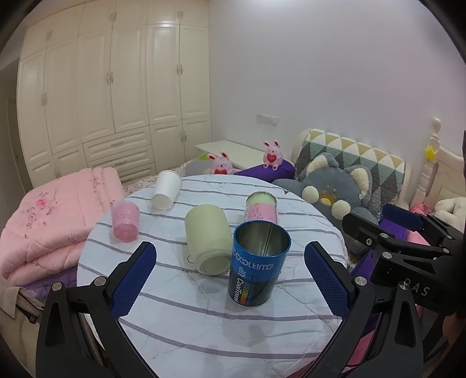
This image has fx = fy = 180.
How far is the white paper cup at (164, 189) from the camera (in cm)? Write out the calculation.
Real span ≈ 6.1 cm
Edge pixels: (154, 187), (178, 193)
Span in the image = √((178 − 154)² + (193 − 187)²) = 25 px
Distance from the camera = focal length × real span ÷ span in the image = 180 × 6.1 ÷ 25 = 43.9 cm
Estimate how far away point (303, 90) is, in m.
1.052
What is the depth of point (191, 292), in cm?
23.0
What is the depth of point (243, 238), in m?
0.212
